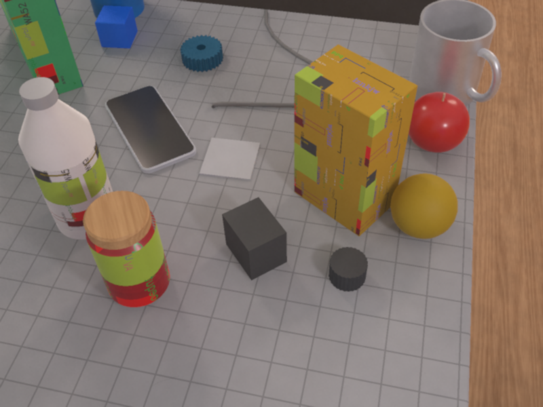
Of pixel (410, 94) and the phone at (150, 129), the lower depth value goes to pixel (410, 94).
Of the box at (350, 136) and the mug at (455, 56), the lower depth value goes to the box.
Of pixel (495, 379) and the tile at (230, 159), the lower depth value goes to the tile at (230, 159).
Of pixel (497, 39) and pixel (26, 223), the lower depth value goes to pixel (26, 223).
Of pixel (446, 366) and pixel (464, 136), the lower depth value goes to pixel (446, 366).
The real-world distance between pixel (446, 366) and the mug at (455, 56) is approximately 35.4 cm.
